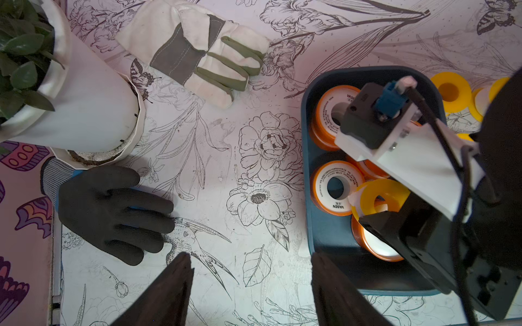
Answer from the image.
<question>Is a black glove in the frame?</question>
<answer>Yes.</answer>
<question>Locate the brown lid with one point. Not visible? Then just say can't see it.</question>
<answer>can't see it</answer>
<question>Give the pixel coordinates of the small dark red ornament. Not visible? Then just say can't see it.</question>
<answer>can't see it</answer>
